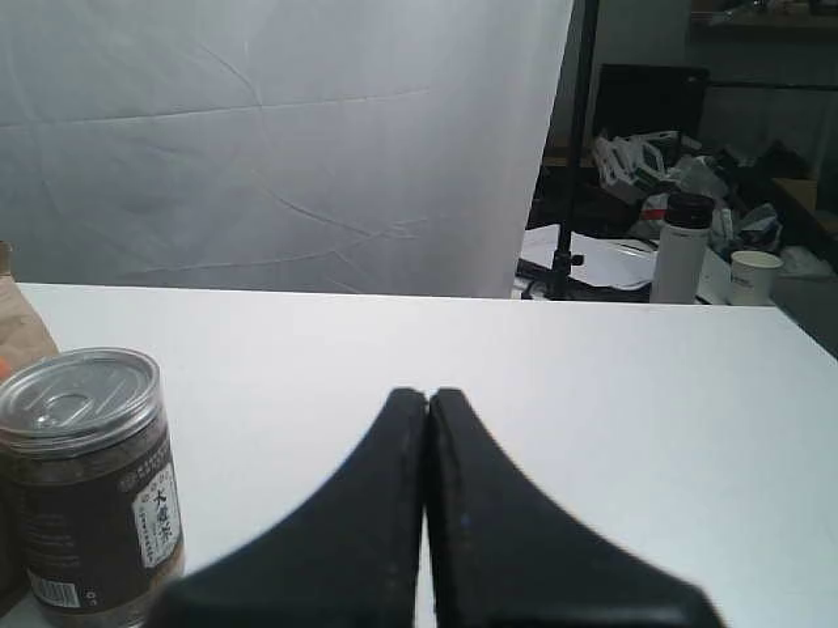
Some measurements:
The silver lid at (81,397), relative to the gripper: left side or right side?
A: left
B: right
A

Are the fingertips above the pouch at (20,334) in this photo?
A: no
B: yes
A

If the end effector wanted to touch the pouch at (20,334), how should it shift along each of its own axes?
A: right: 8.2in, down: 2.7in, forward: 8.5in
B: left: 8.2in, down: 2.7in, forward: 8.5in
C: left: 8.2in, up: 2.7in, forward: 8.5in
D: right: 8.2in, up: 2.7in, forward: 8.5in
B

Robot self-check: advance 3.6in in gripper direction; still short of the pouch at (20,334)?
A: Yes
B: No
A

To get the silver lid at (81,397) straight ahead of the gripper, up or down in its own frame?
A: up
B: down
B

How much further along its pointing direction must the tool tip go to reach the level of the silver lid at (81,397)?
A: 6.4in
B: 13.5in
A

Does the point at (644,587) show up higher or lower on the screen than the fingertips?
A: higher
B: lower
B

